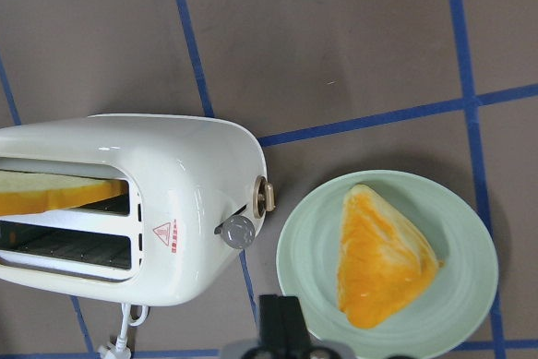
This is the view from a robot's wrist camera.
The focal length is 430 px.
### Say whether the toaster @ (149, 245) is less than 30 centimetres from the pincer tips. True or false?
true

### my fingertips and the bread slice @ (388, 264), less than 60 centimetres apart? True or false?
true

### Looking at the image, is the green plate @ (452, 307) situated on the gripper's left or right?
right

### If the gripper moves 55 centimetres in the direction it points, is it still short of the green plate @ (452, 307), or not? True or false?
false

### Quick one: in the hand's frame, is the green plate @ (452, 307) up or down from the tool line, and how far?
10.2 centimetres down

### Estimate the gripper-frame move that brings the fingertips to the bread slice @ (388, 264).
11.2 centimetres right, then 5.0 centimetres down, then 20.7 centimetres forward

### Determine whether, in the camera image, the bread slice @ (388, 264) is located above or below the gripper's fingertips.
above

